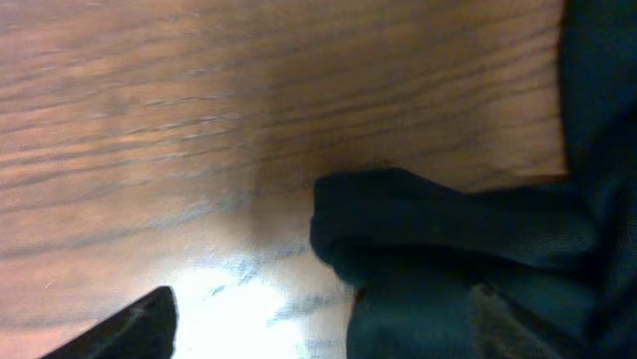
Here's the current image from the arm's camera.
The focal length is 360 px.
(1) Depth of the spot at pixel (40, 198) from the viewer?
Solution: About 5.5 in
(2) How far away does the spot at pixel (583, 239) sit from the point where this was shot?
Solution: About 5.3 in
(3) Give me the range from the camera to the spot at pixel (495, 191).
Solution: About 5.5 in
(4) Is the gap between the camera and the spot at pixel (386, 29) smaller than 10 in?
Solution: Yes
